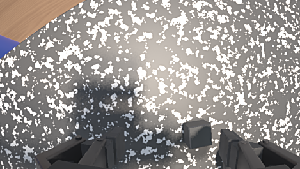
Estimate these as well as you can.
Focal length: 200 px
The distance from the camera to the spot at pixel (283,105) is 20.4 centimeters.
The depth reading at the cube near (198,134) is 17.3 centimeters.
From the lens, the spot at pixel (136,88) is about 19.0 centimeters away.
